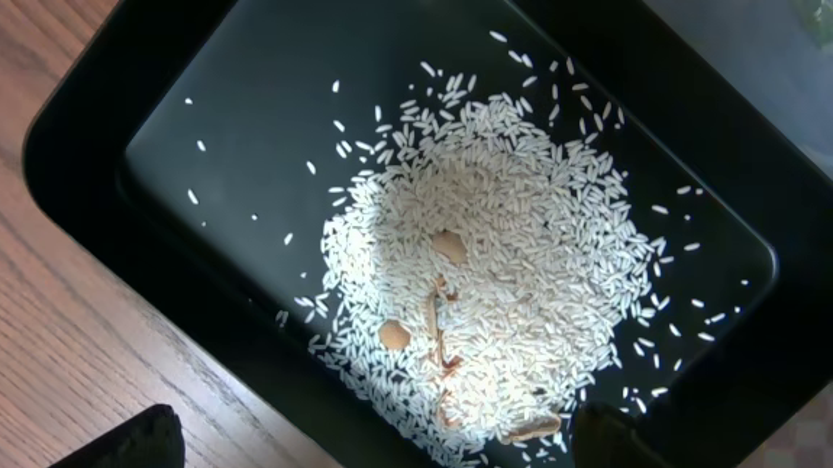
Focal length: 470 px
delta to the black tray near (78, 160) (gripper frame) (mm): left by 117, up by 27, forward by 114
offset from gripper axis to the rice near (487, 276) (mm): right by 49, down by 21
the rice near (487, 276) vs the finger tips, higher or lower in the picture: higher
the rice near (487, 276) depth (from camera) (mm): 199
